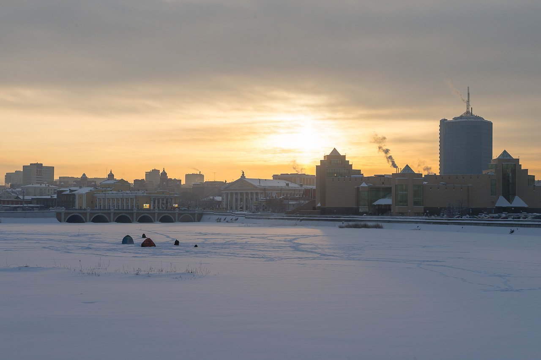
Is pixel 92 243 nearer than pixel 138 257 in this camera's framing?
No

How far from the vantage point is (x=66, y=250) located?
45.5 metres

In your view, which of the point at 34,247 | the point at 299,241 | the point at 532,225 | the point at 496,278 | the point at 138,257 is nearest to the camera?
the point at 496,278

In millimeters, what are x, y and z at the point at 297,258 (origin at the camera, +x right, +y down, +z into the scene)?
(2082, 6021, 39094)

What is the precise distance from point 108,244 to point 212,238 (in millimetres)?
16129

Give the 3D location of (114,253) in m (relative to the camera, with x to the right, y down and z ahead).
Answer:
(-13.18, 6.19, 43.19)

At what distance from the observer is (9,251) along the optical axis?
43219 millimetres

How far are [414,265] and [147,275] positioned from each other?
58.7ft

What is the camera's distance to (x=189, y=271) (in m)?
28.7

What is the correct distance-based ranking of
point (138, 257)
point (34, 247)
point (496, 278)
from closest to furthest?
1. point (496, 278)
2. point (138, 257)
3. point (34, 247)

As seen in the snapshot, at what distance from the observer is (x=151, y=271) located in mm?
28906

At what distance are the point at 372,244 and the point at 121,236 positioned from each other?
36.5m

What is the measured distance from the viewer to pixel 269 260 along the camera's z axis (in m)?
37.1

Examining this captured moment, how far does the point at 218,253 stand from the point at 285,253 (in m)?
5.84

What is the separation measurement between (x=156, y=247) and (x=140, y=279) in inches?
994

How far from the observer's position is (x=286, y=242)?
198 ft

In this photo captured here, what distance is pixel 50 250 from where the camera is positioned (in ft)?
147

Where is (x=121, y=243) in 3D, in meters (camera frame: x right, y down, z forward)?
(-16.44, 6.99, 56.62)

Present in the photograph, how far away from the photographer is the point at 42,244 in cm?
5378

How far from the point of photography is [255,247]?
51406 millimetres

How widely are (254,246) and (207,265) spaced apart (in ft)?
70.1

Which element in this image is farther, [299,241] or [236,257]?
[299,241]

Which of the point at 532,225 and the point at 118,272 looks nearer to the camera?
the point at 118,272
